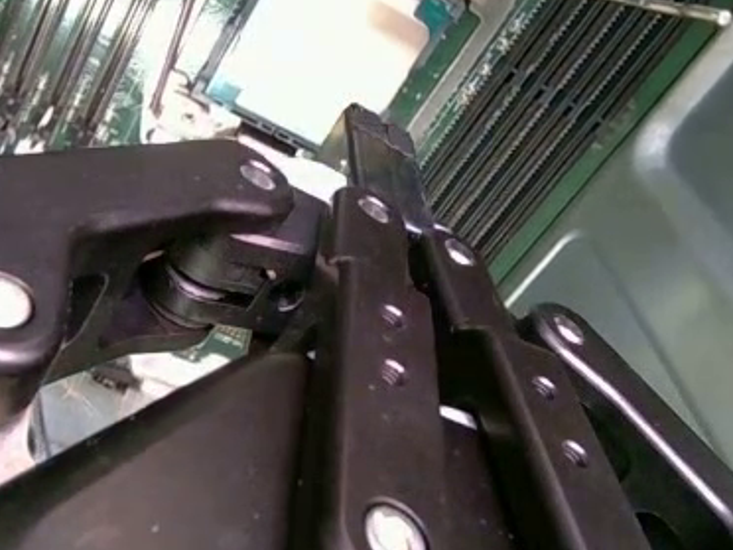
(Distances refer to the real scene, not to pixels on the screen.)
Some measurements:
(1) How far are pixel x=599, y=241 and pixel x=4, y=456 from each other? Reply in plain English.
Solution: 19.0 cm or so.
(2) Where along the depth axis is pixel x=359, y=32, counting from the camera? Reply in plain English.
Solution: I'd say 19.6 cm.
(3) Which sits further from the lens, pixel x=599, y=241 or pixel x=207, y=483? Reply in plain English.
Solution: My answer is pixel x=599, y=241.
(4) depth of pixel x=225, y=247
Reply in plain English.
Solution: Somewhere near 10.7 cm.
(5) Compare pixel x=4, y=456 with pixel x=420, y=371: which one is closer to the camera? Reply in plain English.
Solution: Looks like pixel x=4, y=456.
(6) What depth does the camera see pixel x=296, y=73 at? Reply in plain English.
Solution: About 20.1 cm from the camera.
